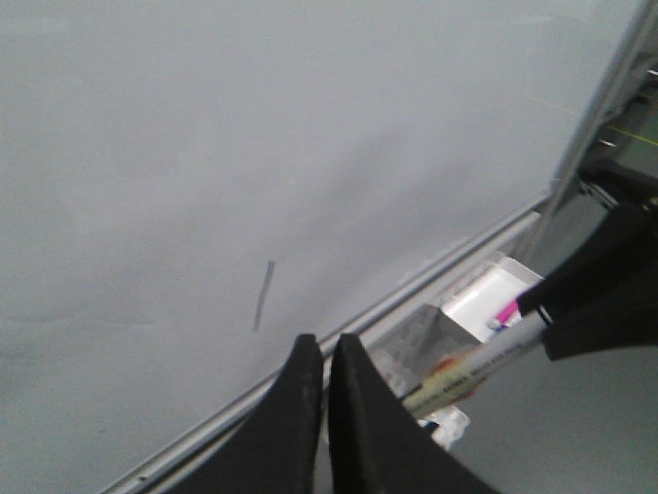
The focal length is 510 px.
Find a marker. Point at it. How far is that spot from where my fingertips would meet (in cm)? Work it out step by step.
Where the fingertips would meet: at (328, 370), depth ≈ 11.6 cm
Marker: at (458, 378), depth ≈ 25.7 cm
Ahead = object depth - fingertip depth = 25.7 - 11.6 = 14.1 cm
Right of the fingertips ≈ 6.5 cm
Down from the fingertips ≈ 4.3 cm
Total distance = √(ahead² + right² + down²) = √(14.1² + 6.5² + 4.3²) = 16.1 cm
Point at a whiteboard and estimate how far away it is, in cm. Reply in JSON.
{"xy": [229, 172], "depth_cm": 23.3}
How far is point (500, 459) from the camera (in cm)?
126.1
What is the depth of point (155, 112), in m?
0.189
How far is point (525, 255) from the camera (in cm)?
81.4
